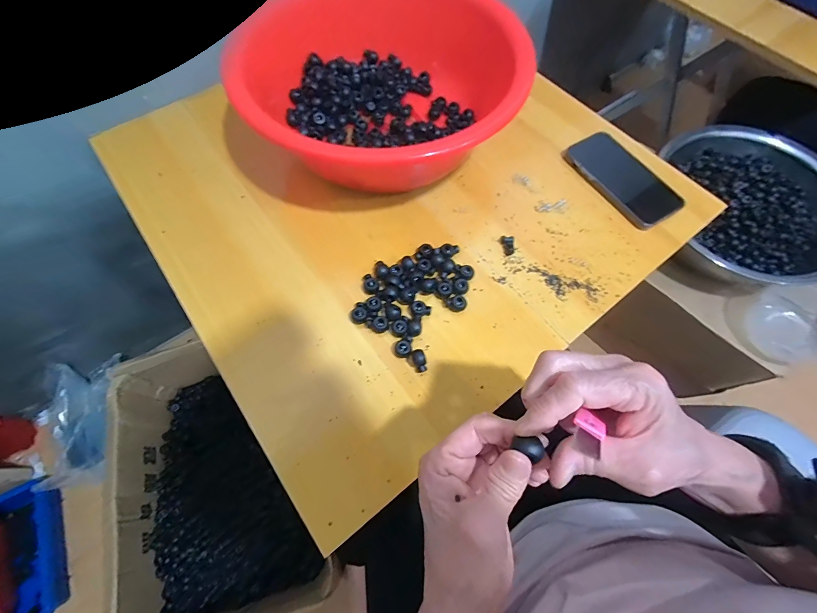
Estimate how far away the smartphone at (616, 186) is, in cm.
44.7
